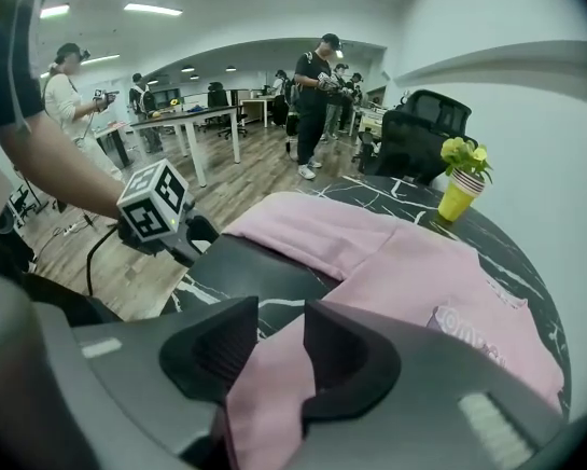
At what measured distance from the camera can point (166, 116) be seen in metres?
1.183

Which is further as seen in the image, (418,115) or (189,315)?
(418,115)

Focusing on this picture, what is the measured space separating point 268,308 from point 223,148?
3034 mm

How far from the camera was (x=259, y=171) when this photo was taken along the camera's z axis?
1.883 meters

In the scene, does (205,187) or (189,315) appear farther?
(205,187)

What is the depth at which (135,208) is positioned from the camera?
149mm

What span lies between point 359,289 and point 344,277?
21mm

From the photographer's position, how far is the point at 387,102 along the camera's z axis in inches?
94.62

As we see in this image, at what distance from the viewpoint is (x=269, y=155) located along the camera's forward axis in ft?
7.463

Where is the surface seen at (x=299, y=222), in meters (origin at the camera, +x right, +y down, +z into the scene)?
(0.009, -0.017, 0.222)

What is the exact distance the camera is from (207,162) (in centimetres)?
204.0

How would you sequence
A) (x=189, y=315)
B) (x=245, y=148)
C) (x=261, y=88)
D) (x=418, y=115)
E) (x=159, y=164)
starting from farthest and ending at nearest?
(x=261, y=88) → (x=245, y=148) → (x=418, y=115) → (x=159, y=164) → (x=189, y=315)

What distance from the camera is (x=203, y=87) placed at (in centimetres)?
327.8

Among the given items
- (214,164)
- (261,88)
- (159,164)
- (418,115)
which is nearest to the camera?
(159,164)

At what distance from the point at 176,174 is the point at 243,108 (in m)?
4.599

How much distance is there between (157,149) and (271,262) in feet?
13.062

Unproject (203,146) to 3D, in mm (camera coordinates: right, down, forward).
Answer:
(-1722, -1675, 2560)

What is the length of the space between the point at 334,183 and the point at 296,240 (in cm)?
19.6

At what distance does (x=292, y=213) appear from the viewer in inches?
9.16

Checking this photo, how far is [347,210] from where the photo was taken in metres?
0.229

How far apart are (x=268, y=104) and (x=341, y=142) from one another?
90.22 inches

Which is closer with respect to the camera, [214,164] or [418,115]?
[418,115]

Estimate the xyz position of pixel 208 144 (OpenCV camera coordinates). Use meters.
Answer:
(-1.617, -1.695, 2.578)
